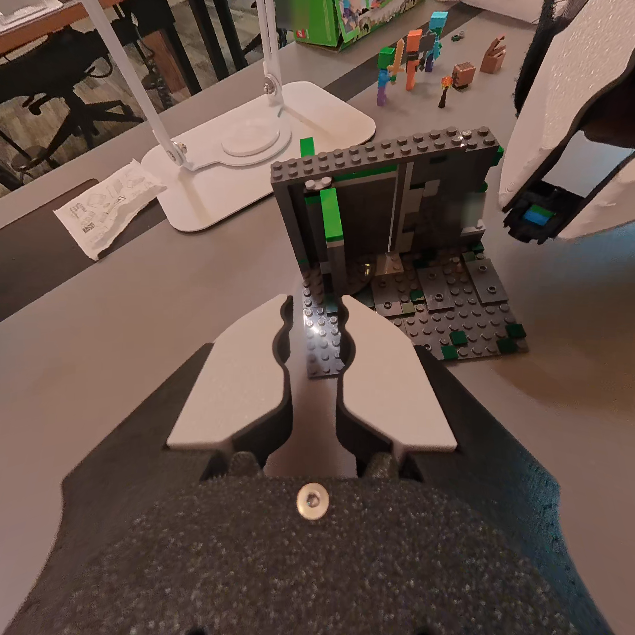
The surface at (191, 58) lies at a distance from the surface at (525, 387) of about 3257 millimetres.
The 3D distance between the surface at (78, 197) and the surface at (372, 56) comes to 392 millimetres.
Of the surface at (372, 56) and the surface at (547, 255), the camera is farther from the surface at (372, 56).
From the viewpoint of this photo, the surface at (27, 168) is 1769 millimetres away.
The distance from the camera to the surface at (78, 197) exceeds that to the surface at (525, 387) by 131 millimetres.
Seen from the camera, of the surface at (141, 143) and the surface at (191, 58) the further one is the surface at (191, 58).
